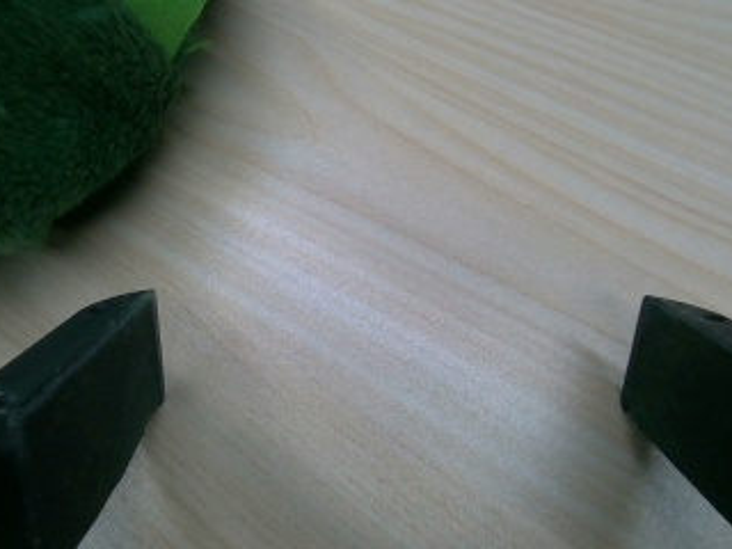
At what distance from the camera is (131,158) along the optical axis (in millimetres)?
114

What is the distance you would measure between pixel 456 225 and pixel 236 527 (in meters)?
0.08

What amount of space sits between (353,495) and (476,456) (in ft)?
0.08

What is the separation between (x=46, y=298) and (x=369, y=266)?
0.232 ft

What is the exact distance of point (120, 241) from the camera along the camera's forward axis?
11.1 cm

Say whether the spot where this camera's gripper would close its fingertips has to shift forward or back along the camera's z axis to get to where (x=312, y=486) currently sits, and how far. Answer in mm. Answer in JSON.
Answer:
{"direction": "back", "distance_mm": 23}

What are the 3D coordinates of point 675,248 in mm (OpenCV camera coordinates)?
(70, -6, 116)

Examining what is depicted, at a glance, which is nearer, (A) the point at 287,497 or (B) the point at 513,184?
(A) the point at 287,497

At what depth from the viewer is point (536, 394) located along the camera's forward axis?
0.325 ft

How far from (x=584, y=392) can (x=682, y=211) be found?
2.13 inches

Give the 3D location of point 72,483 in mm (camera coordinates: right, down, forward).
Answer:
(-36, 26, 58)

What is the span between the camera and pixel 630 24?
0.15m

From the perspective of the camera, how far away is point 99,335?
0.07m

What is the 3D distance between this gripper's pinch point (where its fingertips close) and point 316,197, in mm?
31

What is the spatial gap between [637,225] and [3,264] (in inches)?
5.74

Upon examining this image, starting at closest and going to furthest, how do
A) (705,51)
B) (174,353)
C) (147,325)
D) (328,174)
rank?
(147,325) → (174,353) → (328,174) → (705,51)

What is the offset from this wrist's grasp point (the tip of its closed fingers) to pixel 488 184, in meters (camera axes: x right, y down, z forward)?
(0.026, -0.031, 0.010)

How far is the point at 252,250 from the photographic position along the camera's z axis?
111 mm

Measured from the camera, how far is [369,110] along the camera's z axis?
132 millimetres

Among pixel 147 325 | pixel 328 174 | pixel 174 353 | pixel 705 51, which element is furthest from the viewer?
pixel 705 51

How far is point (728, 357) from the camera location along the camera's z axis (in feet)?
0.22

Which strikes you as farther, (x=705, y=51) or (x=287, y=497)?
(x=705, y=51)

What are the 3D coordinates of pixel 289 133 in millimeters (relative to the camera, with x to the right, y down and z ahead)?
(-20, -36, 128)

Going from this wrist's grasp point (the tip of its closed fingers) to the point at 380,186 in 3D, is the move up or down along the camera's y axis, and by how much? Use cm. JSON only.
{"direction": "up", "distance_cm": 3.0}

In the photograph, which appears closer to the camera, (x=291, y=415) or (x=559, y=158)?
(x=291, y=415)

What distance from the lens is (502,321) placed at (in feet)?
0.35

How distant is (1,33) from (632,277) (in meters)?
0.13
